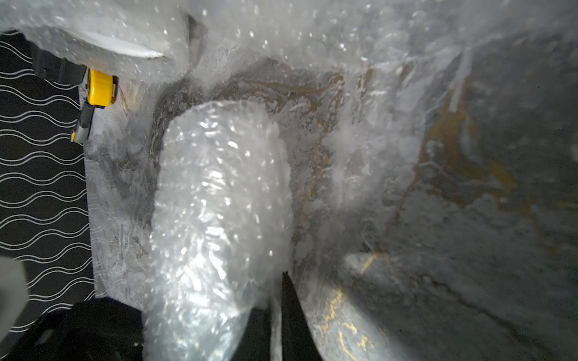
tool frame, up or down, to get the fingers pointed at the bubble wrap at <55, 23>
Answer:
Up
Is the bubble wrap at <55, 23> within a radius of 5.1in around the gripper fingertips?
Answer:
No
